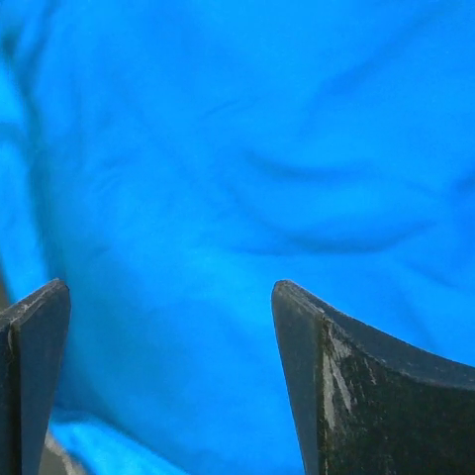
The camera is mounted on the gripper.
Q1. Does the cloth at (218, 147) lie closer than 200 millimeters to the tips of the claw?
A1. Yes

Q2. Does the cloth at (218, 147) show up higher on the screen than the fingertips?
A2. Yes

